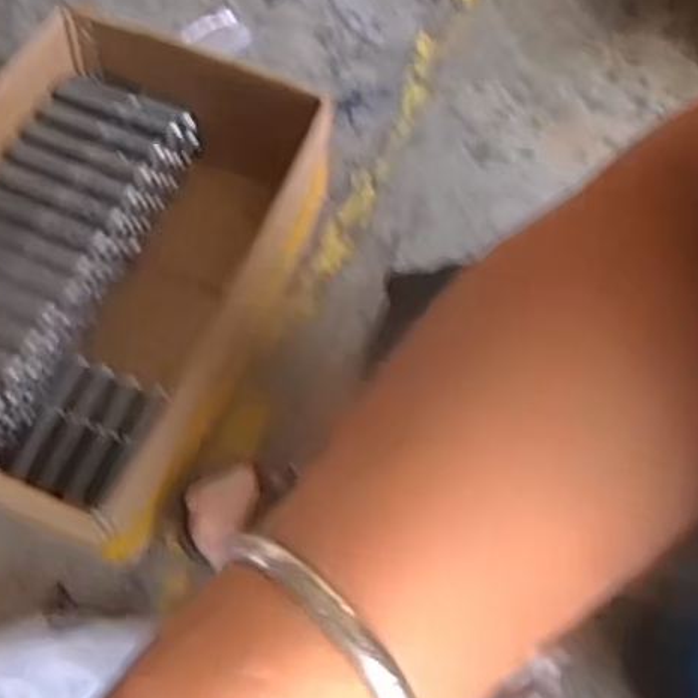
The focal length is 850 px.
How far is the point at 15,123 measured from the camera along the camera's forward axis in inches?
28.47

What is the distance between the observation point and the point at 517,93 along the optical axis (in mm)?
927

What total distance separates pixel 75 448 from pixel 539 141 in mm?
565

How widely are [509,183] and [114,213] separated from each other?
1.339 feet

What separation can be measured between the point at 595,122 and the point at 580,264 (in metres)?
0.77

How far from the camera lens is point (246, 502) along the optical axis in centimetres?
64.8

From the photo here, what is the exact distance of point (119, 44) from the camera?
0.73 meters

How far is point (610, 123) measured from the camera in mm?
935

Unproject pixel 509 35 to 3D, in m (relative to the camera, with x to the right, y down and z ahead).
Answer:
(0.182, -0.362, 0.971)

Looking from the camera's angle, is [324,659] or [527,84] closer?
[324,659]

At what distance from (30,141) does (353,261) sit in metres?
0.33

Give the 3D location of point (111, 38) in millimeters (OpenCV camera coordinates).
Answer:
(-217, -288, 728)

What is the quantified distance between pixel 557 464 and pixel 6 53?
896mm

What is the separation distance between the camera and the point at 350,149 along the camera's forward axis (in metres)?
0.87

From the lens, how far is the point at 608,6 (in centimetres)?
102.5

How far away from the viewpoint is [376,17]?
37.51 inches

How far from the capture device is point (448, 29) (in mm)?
951

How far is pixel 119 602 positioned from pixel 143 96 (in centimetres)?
44.4

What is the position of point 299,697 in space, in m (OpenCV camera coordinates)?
(-0.011, 0.066, 0.179)
